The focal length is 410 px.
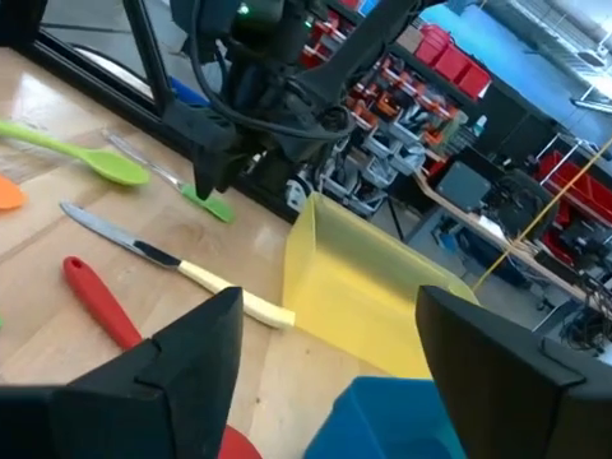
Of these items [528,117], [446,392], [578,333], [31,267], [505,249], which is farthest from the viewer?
[528,117]

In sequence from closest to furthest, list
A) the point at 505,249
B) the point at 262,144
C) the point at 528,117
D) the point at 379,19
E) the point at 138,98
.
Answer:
the point at 262,144 < the point at 379,19 < the point at 138,98 < the point at 505,249 < the point at 528,117

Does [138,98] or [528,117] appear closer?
[138,98]

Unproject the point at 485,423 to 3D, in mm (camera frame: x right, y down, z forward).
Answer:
(33, 36, 77)

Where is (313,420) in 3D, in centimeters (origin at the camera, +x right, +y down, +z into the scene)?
(0.5, 13.9, 30.1)

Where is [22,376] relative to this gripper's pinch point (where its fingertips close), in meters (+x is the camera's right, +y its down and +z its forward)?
(-0.153, 0.058, 0.096)

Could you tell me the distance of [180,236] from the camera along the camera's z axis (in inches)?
15.30

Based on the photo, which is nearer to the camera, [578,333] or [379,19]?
[379,19]

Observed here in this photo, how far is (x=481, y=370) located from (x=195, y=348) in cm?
5.3

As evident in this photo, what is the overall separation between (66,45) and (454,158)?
1852 mm

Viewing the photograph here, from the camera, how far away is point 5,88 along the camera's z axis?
41.4cm

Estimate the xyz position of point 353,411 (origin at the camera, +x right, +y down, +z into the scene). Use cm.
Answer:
(2.7, 10.4, 23.6)

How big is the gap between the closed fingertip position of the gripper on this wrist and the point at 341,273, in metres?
0.412

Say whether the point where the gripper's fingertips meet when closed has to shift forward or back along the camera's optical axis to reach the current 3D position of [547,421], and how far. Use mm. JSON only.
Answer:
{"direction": "back", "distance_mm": 48}

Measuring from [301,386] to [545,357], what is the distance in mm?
277

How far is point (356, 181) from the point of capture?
2.197m

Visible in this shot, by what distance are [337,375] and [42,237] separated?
0.258 m

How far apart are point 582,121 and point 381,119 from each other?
2.969 m

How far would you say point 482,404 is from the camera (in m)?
0.078

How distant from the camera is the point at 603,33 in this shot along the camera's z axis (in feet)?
11.945

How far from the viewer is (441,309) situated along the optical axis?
9.3cm

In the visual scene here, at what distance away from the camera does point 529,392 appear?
0.065 meters

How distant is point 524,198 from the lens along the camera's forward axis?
95.87 inches

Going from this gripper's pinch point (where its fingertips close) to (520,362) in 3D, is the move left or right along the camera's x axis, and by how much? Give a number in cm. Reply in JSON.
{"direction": "right", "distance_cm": 2.8}

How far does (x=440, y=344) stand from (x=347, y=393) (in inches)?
6.70

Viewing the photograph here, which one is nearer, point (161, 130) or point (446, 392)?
point (446, 392)

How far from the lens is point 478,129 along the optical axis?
12.796 ft
